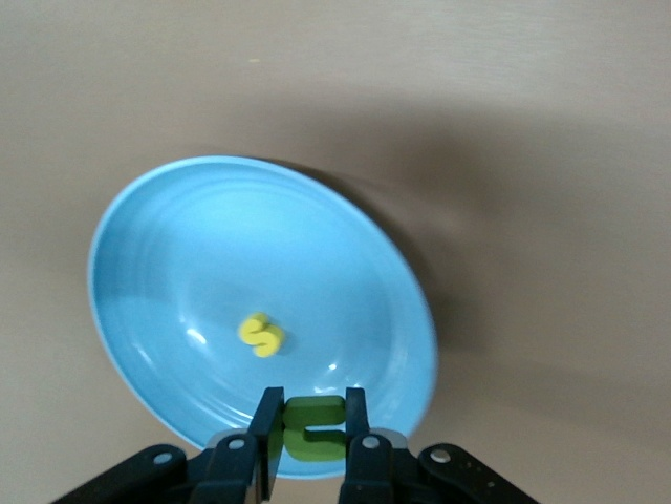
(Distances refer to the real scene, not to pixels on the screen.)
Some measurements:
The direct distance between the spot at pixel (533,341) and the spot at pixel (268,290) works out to 14.0 cm.
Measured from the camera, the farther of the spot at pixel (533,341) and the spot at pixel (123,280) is the spot at pixel (123,280).
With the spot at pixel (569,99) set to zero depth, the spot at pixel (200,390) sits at 10.2 cm.
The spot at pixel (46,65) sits 21.0 cm from the camera.
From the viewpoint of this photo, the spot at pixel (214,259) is 22.7 cm away.
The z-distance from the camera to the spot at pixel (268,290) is 22.6 cm.
